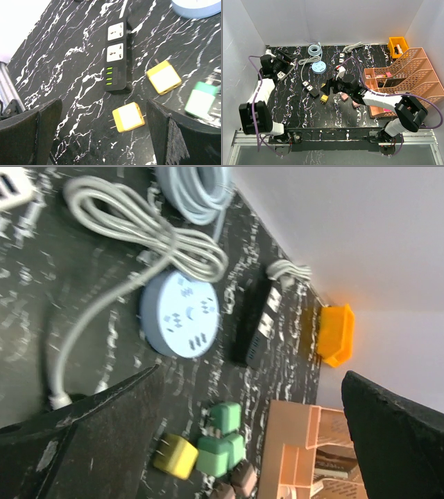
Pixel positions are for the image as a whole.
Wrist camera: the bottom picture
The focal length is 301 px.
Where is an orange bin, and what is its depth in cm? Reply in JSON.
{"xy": [333, 335], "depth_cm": 88.3}
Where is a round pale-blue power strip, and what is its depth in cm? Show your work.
Location: (177, 314)
Edge pixels: (175, 356), (184, 274)
Size in pixels = √((184 - 175)² + (356 - 274)²) = 82 px
Physical size ≈ 9.6 cm
Distance = focal length × physical size / size in pixels = 301 × 9.6 / 82 = 35.2 cm
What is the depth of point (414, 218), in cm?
52.4
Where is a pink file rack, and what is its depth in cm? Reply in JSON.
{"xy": [291, 443], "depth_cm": 59.4}
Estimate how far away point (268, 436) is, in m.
0.620
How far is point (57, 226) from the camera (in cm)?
25.5
